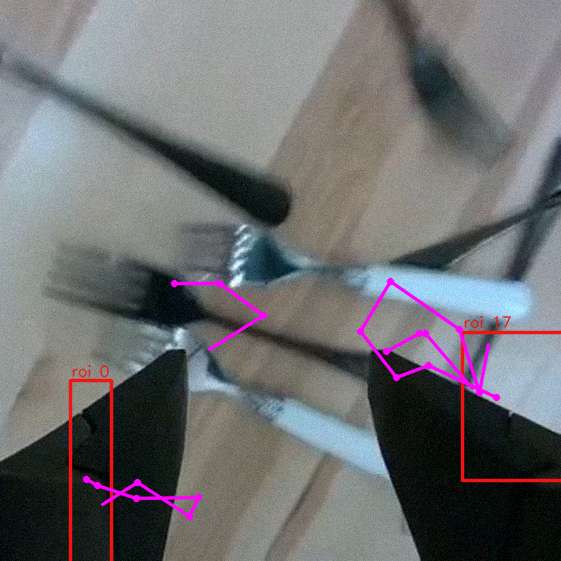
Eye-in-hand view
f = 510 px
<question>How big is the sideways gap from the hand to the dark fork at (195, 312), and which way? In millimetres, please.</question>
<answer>26 mm to the left</answer>
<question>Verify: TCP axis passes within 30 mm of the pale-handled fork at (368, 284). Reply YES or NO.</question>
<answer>NO</answer>
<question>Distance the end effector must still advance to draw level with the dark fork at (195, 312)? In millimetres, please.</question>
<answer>94 mm</answer>
